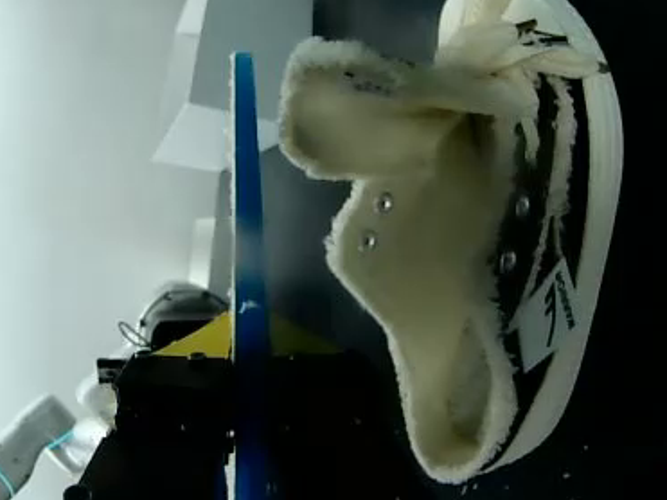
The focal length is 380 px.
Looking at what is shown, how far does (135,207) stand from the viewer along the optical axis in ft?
4.621

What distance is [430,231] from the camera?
0.163 m

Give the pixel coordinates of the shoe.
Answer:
[484,223]

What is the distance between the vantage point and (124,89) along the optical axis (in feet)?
4.328

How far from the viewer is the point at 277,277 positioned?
45.8 cm

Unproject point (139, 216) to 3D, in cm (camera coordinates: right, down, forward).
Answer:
(-79.7, -12.1, 142.2)

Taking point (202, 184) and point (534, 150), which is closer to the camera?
point (534, 150)

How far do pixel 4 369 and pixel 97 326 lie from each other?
0.524 metres

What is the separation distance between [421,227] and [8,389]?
1.863 meters

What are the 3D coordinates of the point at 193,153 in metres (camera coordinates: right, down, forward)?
(-0.228, -0.155, 0.575)

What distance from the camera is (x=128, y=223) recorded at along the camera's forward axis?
140.0 centimetres

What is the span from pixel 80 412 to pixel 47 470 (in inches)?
16.01

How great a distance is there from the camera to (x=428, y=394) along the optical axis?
0.172 meters

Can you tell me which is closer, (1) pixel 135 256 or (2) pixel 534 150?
(2) pixel 534 150

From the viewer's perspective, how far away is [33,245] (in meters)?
1.190

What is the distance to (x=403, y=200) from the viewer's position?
0.536ft

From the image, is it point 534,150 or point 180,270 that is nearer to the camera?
point 534,150

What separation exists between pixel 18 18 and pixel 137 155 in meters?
0.892
